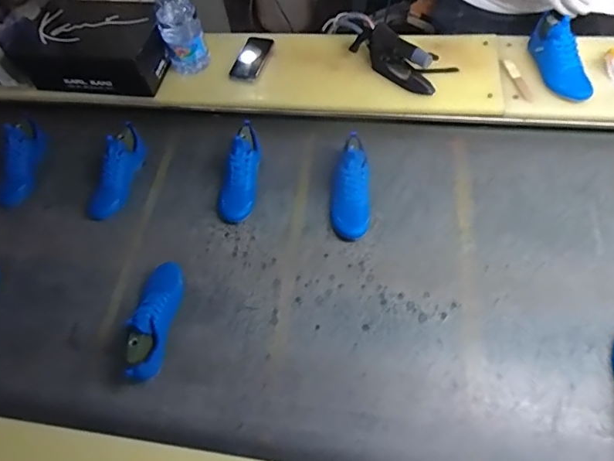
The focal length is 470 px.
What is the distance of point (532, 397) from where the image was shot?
2.592 feet

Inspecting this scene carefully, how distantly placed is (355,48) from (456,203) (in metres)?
0.475

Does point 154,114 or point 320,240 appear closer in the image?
point 320,240

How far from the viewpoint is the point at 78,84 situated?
117.9 centimetres

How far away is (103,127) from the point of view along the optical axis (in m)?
1.182

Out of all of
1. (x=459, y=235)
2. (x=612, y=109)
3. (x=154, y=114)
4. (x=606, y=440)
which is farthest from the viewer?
(x=154, y=114)

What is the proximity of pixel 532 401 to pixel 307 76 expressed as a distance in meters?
0.874

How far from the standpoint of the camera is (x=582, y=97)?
3.468 ft

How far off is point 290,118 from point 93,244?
0.549 meters

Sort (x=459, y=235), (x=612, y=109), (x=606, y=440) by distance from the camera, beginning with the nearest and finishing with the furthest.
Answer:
(x=606, y=440)
(x=459, y=235)
(x=612, y=109)

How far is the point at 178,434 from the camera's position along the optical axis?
83.3cm

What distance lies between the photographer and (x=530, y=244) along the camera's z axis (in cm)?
94.3

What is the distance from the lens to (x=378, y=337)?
34.31 inches

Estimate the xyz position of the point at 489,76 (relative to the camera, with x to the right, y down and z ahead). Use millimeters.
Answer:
(432, -364, 1119)

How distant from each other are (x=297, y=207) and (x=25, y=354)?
2.092ft

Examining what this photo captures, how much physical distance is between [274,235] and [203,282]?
17.9 cm

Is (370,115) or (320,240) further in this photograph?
(370,115)

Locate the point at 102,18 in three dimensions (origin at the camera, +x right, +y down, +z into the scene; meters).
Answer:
(-0.515, -0.534, 1.168)

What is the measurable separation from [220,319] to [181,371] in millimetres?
120

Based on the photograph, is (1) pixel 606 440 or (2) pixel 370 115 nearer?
(1) pixel 606 440

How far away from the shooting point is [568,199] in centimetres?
99.5

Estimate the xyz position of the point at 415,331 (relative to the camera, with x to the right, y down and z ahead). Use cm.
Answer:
(20.1, 18.7, 87.2)

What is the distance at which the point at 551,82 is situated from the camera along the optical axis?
1090 millimetres
